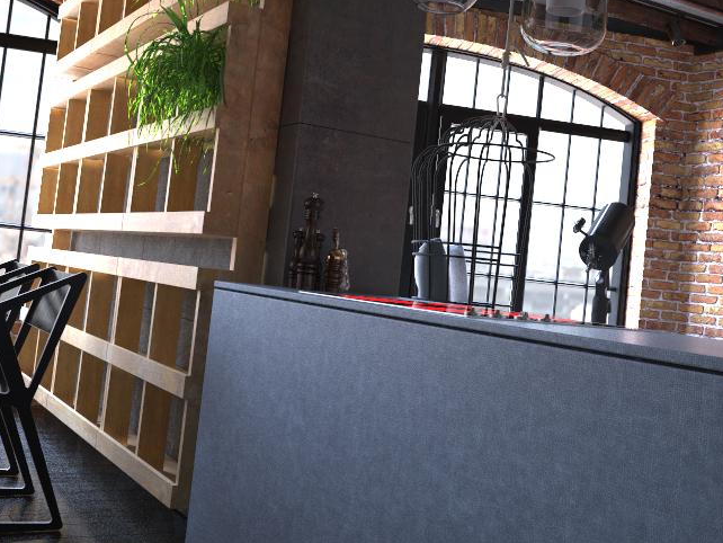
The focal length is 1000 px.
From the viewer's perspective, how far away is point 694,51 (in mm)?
6392

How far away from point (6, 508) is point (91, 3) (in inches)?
107

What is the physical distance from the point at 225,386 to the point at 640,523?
5.30 ft

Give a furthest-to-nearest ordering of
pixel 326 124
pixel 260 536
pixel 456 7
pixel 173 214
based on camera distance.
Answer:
1. pixel 173 214
2. pixel 326 124
3. pixel 456 7
4. pixel 260 536

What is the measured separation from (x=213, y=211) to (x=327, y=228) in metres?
0.35

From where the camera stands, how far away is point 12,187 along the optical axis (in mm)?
41328

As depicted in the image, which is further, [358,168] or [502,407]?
[358,168]

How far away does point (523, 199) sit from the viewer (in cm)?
653

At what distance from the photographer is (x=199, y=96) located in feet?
10.4

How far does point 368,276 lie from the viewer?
319cm

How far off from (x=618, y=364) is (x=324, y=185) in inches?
70.4

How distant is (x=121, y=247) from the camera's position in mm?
4730

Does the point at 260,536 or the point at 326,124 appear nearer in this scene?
the point at 260,536

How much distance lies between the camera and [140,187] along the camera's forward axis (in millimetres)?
3916

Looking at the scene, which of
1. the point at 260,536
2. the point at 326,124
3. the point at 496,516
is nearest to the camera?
the point at 496,516

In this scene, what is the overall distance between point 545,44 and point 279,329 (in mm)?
947

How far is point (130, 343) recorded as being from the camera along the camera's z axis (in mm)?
3933

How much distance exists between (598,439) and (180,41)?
7.33ft

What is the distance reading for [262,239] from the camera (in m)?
3.17

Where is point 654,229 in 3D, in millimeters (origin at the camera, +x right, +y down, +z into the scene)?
(1925, -274, 6423)

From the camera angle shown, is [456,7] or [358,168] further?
[358,168]

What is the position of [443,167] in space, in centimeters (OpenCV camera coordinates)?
(53, -67, 643)

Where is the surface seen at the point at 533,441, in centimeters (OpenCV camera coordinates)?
(27, 27, 159)
